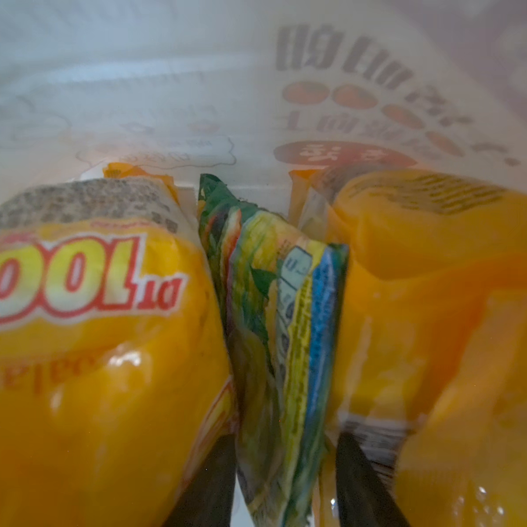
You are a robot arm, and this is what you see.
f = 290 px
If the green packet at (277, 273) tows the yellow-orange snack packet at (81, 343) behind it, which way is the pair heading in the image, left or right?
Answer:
right
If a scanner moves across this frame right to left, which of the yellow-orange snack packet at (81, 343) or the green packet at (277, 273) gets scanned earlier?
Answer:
the green packet
